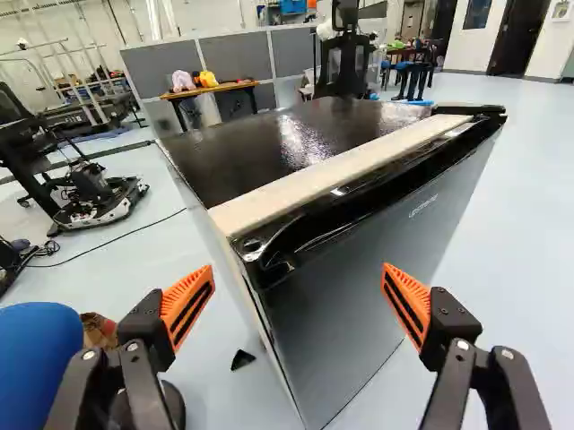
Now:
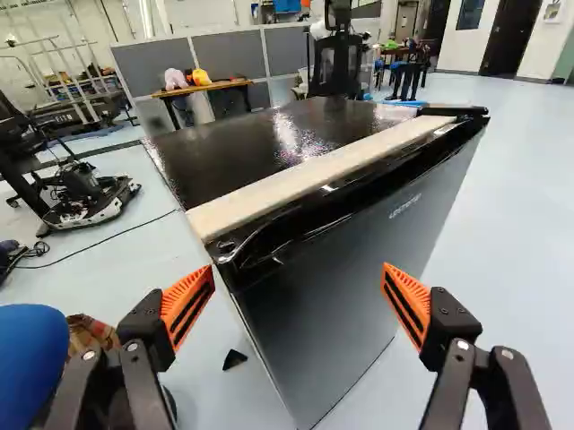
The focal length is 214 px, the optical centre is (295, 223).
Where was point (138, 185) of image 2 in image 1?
[146, 186]
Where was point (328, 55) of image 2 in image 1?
[335, 55]
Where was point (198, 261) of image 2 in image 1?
[206, 260]
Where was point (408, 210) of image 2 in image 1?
[424, 211]
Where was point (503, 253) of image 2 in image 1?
[514, 254]
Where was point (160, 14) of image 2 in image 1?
[167, 17]
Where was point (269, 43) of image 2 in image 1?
[275, 44]
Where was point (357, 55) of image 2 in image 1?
[364, 56]
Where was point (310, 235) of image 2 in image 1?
[331, 234]
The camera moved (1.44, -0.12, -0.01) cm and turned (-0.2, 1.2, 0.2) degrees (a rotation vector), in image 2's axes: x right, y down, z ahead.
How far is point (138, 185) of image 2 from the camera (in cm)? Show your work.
Same point in image 1: (146, 186)
Lens distortion: small
Corrected for the turn = (146, 186) rotated by (0.2, -1.2, -0.2) degrees = (139, 185)
Parallax in x = 139 - 138 = 1 px, too small to triangulate
Depth by eye ~ 196.5 cm
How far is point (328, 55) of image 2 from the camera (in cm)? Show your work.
Same point in image 1: (335, 55)
Lens distortion: small
Corrected for the turn = (335, 55) rotated by (0.2, -1.2, -0.2) degrees = (330, 54)
Parallax in x = 330 - 328 = 2 px, too small to triangulate
Depth by eye ~ 153.8 cm
